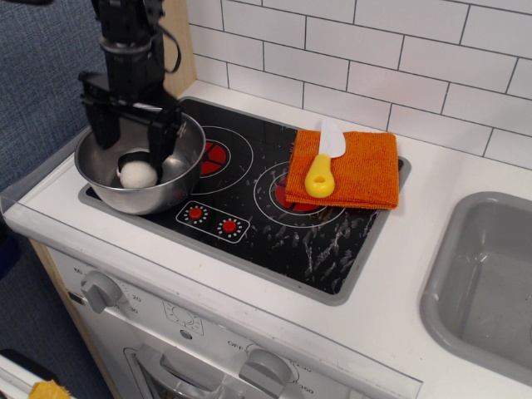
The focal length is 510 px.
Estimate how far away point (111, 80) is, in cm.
41.7
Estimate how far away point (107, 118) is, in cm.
46.4
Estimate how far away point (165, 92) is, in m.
0.43
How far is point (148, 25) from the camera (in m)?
0.39
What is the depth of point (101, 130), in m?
0.46
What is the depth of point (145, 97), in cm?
42.3
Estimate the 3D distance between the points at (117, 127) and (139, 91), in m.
0.07
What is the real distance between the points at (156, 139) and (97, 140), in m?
0.07
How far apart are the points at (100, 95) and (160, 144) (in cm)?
7.1
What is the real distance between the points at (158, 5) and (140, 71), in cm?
5.3
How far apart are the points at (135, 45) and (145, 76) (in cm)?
3.3
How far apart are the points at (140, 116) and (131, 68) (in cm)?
4.8
